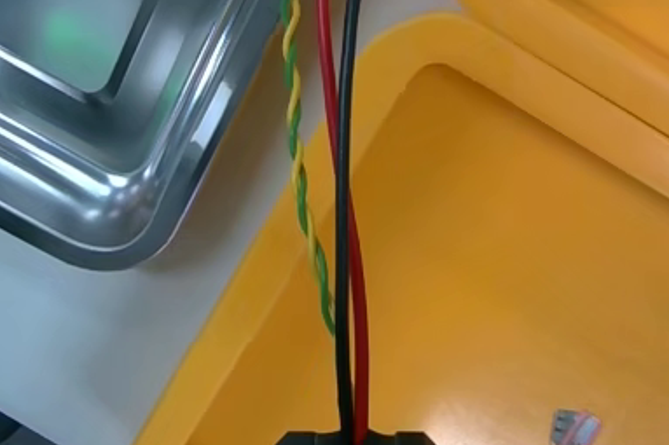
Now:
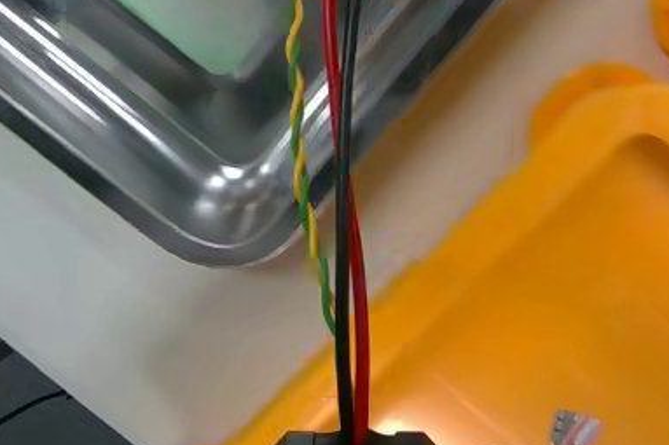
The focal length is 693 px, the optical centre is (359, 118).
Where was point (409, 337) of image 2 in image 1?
[272, 297]
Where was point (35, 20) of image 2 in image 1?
out of view
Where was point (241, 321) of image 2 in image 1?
[162, 323]
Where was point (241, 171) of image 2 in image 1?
[127, 179]
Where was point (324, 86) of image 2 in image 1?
[184, 83]
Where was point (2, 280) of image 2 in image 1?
out of view
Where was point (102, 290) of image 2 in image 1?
[29, 316]
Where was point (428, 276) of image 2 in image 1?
[274, 235]
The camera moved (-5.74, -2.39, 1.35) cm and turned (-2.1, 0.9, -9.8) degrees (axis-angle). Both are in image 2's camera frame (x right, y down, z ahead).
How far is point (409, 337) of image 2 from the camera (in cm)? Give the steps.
In image 1: (272, 297)
Lens distortion: small
With the camera's turn undone = (272, 297) rotated by (2.1, -0.9, 9.8) degrees = (235, 252)
Disparity in x = 235 - 409 = -174 px
Pixels from centre = 235 - 359 = -124 px
Depth = (focal length × move right - pixels from centre × move ahead) / disparity = (693 × (-5.74) - (-124) × 1.35) / (-174) = (-3977.82 - (-167.4)) / (-174) = -3810.42 / (-174) = 21.9 cm
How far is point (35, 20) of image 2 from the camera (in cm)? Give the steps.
In image 1: out of view, so can't triangulate
Depth ≈ 27.4 cm
